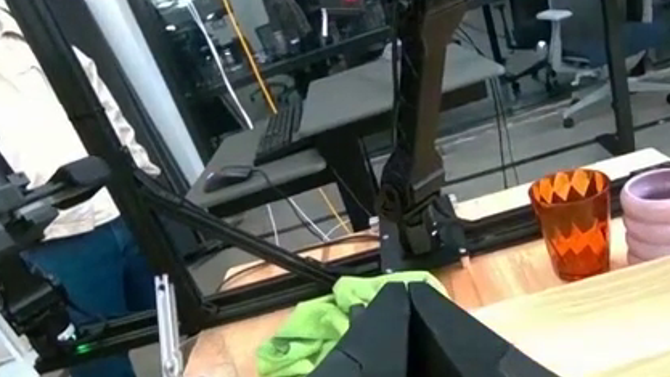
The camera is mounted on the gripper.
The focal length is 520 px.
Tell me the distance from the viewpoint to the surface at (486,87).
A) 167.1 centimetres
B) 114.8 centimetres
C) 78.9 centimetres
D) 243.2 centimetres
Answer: B
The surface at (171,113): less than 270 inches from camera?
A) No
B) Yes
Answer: B
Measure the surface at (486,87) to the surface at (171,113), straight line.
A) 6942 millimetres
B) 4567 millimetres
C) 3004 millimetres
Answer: C
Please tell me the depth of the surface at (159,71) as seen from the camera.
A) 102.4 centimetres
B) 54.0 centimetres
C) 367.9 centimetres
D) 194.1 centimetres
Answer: C
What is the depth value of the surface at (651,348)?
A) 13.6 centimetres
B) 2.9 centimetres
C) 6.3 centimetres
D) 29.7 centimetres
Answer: D
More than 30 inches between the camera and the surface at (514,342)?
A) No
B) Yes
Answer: A
